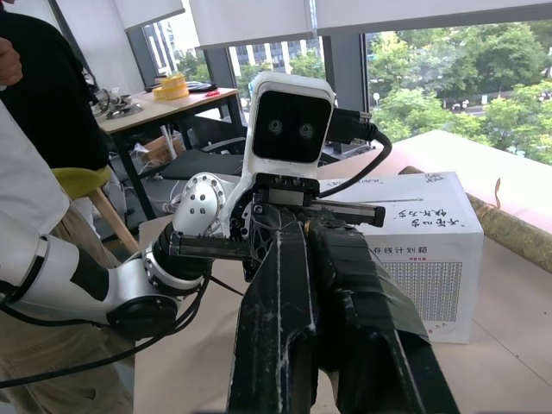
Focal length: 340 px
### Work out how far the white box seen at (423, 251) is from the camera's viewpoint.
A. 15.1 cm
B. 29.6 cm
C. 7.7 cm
B

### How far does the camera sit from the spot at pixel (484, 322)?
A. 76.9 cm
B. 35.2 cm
B

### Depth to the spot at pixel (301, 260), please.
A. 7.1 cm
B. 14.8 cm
A

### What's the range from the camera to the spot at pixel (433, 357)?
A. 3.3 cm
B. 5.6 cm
B

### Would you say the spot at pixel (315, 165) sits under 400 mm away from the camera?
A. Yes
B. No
A

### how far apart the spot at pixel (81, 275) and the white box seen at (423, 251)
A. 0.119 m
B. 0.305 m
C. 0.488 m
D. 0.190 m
B

